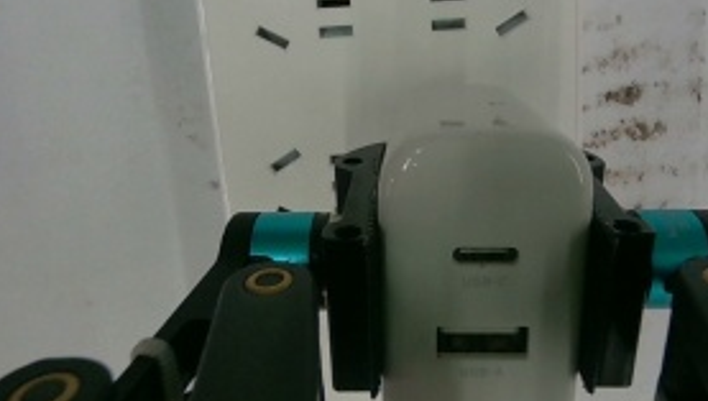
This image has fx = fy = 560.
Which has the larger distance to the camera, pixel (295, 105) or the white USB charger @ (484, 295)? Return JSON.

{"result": "pixel (295, 105)"}

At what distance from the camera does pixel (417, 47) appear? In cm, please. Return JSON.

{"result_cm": 12.3}

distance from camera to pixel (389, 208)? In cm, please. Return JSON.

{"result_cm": 8.1}

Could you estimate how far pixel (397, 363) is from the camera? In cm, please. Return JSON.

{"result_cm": 8.8}

